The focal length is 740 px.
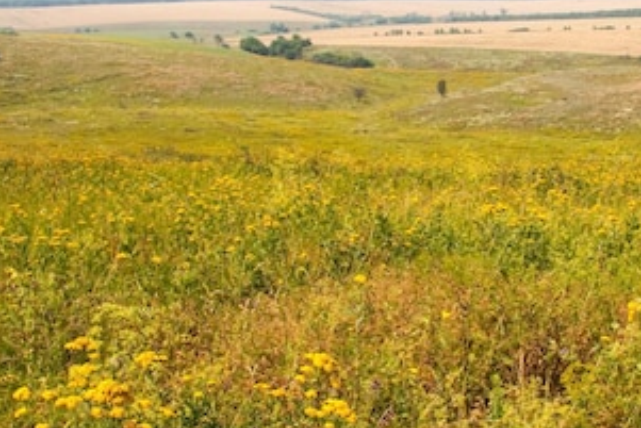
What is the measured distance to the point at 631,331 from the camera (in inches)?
210

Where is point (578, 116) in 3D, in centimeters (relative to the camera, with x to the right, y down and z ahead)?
(2340, -882, 6429)

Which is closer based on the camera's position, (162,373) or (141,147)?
(162,373)

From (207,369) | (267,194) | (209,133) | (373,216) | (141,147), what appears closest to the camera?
(207,369)

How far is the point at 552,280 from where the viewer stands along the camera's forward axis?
25.0ft

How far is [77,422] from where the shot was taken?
4671 mm

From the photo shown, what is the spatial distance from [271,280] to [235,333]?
1758 millimetres

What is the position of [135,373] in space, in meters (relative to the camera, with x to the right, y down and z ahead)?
(-1.22, 1.06, 5.27)

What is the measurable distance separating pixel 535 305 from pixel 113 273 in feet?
15.5

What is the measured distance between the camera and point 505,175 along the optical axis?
18.7m

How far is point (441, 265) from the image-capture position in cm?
868

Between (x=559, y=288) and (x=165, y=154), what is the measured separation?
125 feet

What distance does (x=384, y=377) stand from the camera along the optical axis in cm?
589

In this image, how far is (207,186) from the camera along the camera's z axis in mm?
14505

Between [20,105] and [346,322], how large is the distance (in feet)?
271

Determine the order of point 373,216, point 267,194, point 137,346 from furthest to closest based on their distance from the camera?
point 267,194 > point 373,216 > point 137,346

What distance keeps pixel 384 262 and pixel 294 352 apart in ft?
10.1

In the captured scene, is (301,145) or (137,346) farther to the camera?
(301,145)

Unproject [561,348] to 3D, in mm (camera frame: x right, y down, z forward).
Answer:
(2173, 1208, 6570)

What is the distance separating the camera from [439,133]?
214 feet

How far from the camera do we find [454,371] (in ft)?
19.6

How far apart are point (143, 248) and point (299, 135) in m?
54.0

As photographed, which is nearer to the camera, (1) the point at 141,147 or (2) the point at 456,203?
(2) the point at 456,203
